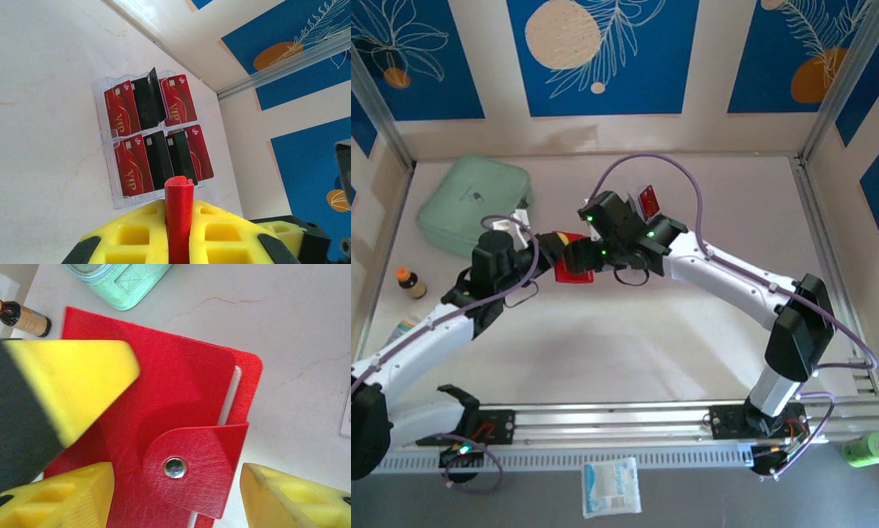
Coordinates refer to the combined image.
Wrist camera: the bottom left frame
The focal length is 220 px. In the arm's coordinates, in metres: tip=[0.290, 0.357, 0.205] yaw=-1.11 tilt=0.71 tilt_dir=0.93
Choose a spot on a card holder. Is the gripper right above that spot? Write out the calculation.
Card holder: pixel (180, 390)
Where the gripper would land: (177, 473)
Error right in the picture ≈ 0.005 m
Error up in the picture ≈ 0.034 m
Picture right, in the arm's axes = (cos(yaw), sin(yaw)) = (cos(-1.11), sin(-1.11)) = (0.445, -0.896)
Picture up, in the arm's axes = (-sin(yaw), cos(yaw)) = (0.896, 0.445)
Move = error right * picture right + error up * picture up = 0.005 * (0.445, -0.896) + 0.034 * (0.896, 0.445) = (0.033, 0.011) m
New position = tip + move = (0.290, 0.357) + (0.033, 0.011) = (0.323, 0.368) m
Length of the move = sqrt(0.033^2 + 0.011^2) = 0.035 m
Lined up (within 0.02 m)? 0.035 >= 0.02, so no
